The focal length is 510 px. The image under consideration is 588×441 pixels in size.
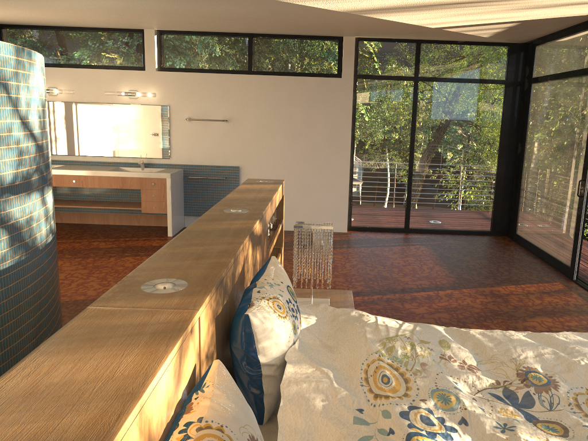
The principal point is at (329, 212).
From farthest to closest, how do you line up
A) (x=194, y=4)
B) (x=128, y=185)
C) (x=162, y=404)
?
(x=128, y=185)
(x=194, y=4)
(x=162, y=404)

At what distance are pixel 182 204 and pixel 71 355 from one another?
5.62 metres

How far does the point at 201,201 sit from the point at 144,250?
127 cm

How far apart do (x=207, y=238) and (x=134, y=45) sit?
5.06 metres

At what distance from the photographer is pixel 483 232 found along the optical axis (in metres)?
6.83

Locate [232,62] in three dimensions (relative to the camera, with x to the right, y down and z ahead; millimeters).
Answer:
(-1215, -1888, 6387)

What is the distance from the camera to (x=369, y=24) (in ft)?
12.9

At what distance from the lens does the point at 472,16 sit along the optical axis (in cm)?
376

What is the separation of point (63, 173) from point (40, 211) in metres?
4.40

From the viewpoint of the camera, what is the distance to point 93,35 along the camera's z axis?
6316 mm

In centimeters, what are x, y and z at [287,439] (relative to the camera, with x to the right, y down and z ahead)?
(-12, 65, 145)

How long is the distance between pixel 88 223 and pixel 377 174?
3.86 m

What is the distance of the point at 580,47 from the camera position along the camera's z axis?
5.00m

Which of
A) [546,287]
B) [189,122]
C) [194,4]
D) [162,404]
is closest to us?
[162,404]

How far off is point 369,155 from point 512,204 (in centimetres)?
202

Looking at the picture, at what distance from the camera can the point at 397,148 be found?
21.7 feet

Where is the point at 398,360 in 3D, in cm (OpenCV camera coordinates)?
(24, 52, 179)

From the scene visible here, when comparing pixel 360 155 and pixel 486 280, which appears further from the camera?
pixel 360 155

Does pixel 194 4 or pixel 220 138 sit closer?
pixel 194 4

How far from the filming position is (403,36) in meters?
5.70

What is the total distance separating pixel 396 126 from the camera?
657 cm

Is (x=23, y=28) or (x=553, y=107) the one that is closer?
(x=553, y=107)

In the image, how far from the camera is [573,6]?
386 centimetres
